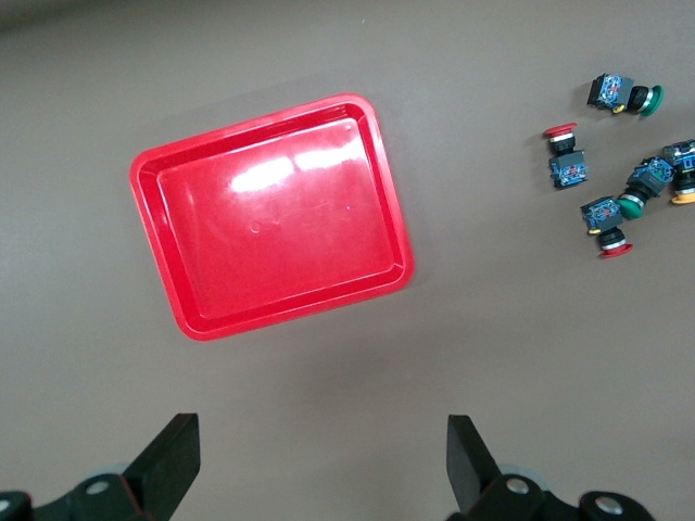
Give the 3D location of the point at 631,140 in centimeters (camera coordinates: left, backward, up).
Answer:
(-37.8, -56.2, 16.8)

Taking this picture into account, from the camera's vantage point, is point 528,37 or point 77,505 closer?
point 77,505

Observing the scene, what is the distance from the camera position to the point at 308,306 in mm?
566

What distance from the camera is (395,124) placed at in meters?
0.561

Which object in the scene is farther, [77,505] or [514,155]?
[514,155]

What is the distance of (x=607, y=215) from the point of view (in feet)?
1.791

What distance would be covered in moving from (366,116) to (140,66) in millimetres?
308

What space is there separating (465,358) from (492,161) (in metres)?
0.278

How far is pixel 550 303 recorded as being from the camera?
0.591 metres

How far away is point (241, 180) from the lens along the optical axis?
0.570 m

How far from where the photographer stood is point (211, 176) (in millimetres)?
570

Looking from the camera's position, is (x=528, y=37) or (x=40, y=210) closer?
(x=528, y=37)

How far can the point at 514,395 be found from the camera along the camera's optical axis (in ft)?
1.995

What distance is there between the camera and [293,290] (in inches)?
23.18

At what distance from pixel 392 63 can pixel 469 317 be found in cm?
36.0

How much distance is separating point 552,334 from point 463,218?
211 millimetres

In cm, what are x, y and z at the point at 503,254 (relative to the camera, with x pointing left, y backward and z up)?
(-21.1, -58.2, 1.5)
